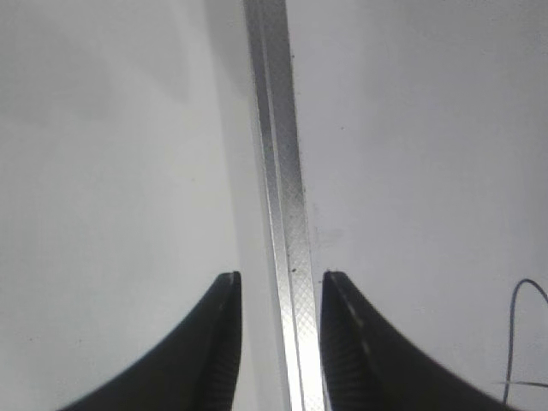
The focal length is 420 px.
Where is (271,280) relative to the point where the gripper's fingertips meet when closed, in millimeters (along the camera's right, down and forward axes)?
(-4, 10, 96)

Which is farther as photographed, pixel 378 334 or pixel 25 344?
pixel 25 344

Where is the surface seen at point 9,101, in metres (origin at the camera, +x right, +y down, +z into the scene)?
(-0.118, -0.040, 0.189)

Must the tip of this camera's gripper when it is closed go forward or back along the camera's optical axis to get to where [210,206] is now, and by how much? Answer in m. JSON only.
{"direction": "forward", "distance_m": 0.085}

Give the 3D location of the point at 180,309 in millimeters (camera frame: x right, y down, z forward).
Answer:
(-48, 60, 215)

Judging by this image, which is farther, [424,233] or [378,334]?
[424,233]

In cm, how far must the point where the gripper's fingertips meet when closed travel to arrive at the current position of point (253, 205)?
9.2

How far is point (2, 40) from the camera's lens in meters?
0.184

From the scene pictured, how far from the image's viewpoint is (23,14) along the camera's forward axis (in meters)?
0.182

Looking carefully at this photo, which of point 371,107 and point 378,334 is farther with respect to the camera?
point 371,107

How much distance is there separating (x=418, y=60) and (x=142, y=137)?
13.2 cm

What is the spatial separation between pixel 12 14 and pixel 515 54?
0.226 meters

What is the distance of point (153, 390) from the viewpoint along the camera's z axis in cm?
6.5

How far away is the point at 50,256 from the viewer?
0.674 feet

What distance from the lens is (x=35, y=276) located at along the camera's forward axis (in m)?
0.207

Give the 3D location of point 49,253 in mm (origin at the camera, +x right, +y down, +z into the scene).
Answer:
(-108, 30, 205)

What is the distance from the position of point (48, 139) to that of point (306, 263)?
135mm

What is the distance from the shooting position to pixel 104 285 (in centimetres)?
21.0

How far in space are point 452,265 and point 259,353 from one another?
4.36 inches

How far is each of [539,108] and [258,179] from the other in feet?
0.459

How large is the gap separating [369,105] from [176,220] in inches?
4.23

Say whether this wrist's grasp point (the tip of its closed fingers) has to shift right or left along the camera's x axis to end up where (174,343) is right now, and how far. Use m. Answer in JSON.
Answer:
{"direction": "left", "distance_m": 0.022}

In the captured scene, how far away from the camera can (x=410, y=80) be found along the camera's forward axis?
7.79 inches

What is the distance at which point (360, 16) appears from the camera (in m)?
0.191

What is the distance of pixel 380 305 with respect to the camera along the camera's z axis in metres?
0.222
